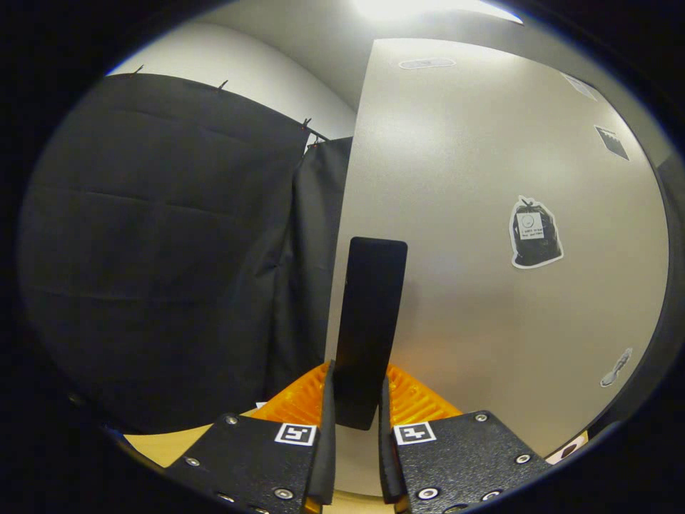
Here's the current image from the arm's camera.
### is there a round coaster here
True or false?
false

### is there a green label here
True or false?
false

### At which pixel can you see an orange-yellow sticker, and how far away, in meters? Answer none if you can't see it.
none

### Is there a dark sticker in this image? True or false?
true

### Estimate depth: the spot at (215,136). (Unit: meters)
Approximately 0.688 metres.

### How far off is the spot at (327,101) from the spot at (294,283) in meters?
Around 1.678 metres.

